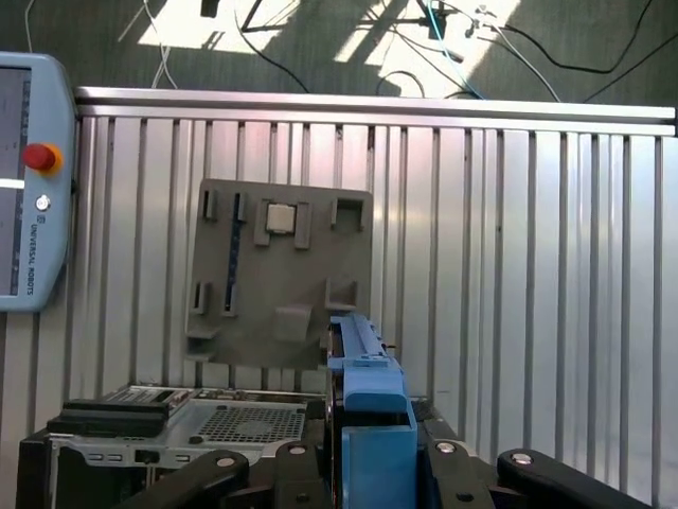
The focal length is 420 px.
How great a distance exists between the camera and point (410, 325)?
1.671 feet

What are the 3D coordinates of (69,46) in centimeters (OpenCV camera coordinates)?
(-87.8, -70.1, 136.7)

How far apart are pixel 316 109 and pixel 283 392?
346mm

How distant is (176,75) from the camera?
1.366 meters

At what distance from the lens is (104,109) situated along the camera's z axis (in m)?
0.513

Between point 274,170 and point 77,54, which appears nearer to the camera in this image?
point 274,170

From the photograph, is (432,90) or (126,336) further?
(432,90)

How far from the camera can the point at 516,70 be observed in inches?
54.57

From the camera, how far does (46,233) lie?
1.547 feet

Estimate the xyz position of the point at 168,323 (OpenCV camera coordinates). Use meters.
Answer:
(-0.202, 0.078, 0.506)

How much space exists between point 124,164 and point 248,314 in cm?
23.9

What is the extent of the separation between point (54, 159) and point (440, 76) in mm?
1225

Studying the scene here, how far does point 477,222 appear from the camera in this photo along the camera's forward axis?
51.5cm

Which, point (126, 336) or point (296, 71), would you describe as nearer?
point (126, 336)

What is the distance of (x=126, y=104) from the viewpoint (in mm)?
520

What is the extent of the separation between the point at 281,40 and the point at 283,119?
1021mm

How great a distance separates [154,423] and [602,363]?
1.661 feet

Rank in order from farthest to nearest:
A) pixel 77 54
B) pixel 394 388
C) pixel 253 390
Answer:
pixel 77 54
pixel 253 390
pixel 394 388

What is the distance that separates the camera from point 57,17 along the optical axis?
1369 mm

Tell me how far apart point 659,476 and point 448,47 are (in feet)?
4.250

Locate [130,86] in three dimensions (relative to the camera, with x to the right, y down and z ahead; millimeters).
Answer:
(-674, -566, 1365)

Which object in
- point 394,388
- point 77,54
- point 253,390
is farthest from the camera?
point 77,54

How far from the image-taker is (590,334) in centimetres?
51.2
